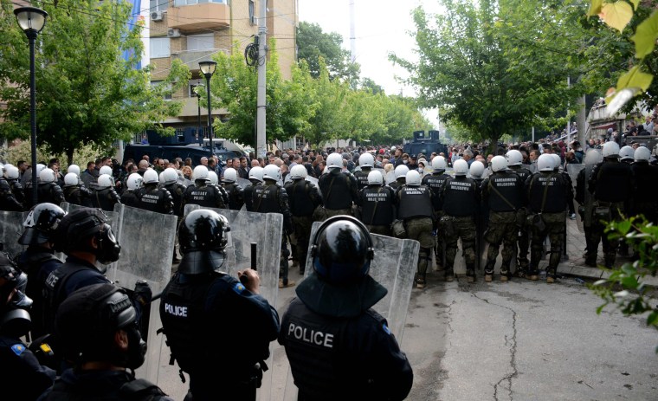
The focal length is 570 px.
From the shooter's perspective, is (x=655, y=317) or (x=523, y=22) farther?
(x=523, y=22)

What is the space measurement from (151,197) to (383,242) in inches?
260

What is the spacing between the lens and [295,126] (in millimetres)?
22922

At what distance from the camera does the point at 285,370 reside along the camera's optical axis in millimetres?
5934

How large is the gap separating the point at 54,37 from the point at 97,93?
1.85 meters

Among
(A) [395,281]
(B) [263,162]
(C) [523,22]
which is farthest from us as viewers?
(B) [263,162]

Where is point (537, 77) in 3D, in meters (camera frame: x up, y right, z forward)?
(3.04, 5.15, 13.98)

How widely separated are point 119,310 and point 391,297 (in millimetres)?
2212

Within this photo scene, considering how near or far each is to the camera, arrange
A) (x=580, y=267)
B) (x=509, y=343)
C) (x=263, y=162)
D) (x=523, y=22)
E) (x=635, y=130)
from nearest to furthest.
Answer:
(x=509, y=343), (x=580, y=267), (x=523, y=22), (x=263, y=162), (x=635, y=130)

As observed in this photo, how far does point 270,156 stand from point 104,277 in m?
15.0

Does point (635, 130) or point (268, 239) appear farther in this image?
point (635, 130)

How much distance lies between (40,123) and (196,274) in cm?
1427

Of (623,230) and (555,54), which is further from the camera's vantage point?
(555,54)

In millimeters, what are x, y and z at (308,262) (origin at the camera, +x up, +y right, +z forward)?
(-472, -154, 4277)

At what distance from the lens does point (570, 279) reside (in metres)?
9.22

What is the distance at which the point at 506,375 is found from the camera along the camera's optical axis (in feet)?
18.2

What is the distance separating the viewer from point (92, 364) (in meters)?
2.11

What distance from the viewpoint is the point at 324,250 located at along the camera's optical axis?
2682mm

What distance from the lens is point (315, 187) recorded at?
9867 mm

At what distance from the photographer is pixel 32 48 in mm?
9242

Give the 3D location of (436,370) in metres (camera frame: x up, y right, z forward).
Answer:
(-1.73, 1.10, 5.77)

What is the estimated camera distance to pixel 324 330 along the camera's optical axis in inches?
101

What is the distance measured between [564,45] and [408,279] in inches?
313
